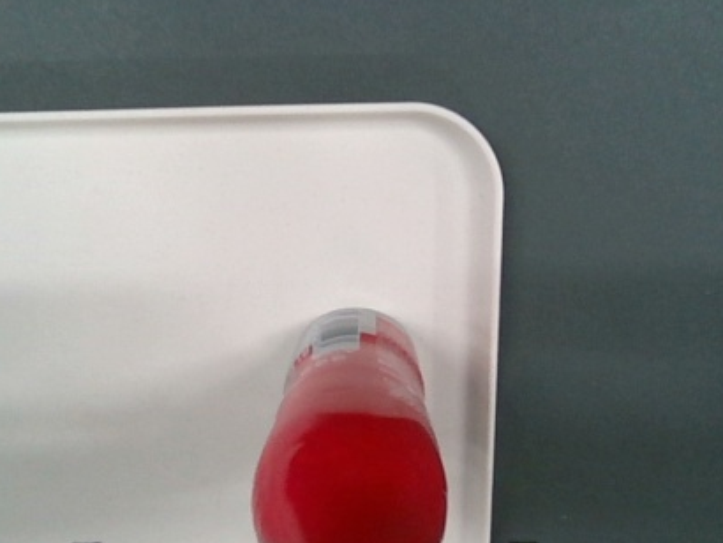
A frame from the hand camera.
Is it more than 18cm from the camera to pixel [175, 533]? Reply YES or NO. YES.
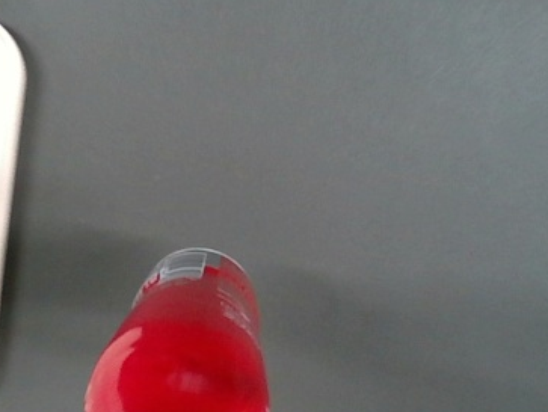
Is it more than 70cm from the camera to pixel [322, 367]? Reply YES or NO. NO.
